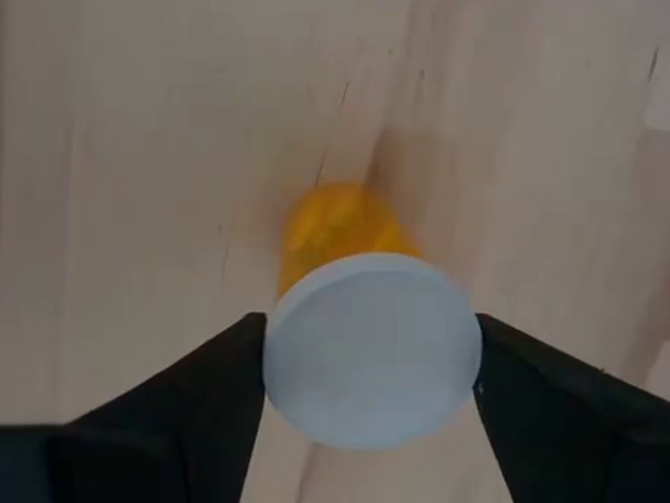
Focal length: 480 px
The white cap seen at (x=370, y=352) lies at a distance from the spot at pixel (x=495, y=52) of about 11 centimeters.
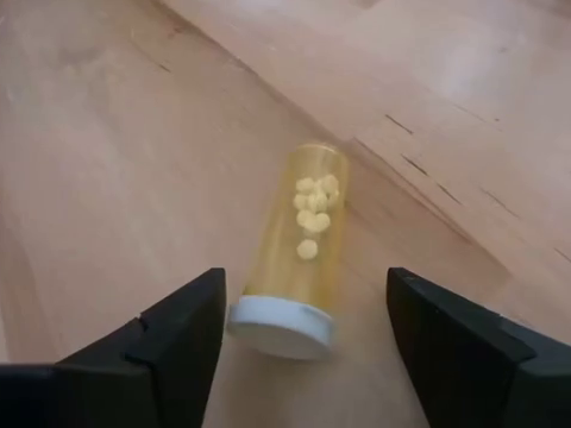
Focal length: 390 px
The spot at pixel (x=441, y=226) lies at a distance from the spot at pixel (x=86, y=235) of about 13 centimeters.
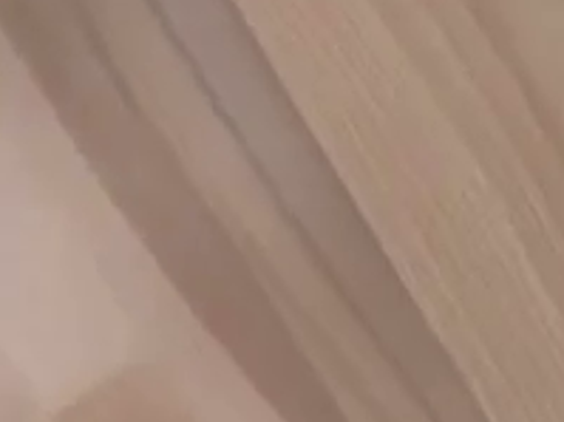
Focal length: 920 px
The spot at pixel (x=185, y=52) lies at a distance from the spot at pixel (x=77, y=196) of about 6 centimeters.
